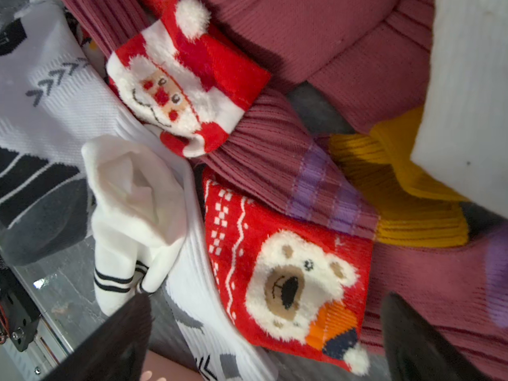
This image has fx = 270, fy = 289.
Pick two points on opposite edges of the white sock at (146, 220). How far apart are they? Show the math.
Physical size ≈ 5.6 cm
Edges: (92, 226), (186, 217)
Size in pixels = √((186 − 92)² + (226 − 217)²) = 94 px
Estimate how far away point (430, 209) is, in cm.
11.8
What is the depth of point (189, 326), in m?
0.200
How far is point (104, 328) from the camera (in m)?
0.077
